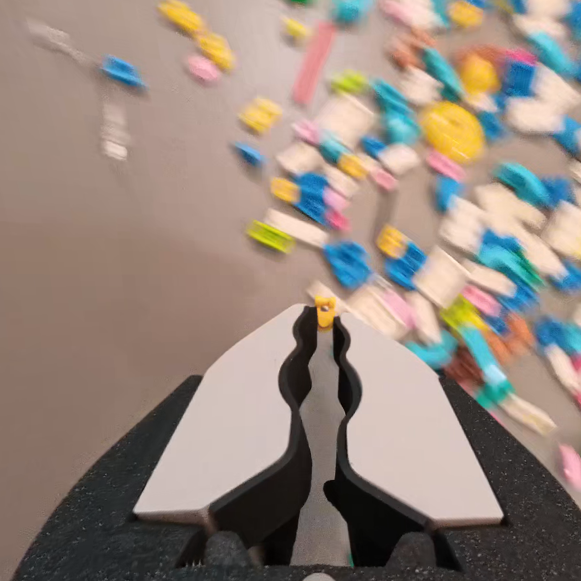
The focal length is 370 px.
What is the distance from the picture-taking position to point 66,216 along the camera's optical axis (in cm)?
17.0

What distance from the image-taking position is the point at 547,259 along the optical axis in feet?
0.61

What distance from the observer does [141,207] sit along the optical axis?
0.17 meters

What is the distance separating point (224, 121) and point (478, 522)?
189 millimetres

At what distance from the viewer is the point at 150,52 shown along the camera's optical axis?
0.20 m

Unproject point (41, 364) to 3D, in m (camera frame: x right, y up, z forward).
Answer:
(-0.098, -0.032, 0.153)

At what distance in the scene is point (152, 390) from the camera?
154 mm

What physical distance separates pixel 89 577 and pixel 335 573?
37 millimetres

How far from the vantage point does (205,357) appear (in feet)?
0.53

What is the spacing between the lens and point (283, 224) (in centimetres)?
17.7

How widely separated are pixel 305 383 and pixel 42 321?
0.11m

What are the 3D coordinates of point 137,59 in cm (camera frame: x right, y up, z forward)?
(-6.8, 10.2, 19.4)

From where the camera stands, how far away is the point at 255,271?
6.82 inches

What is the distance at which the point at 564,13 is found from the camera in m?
0.24

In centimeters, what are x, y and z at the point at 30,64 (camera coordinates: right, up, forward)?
(-11.0, 9.3, 18.6)
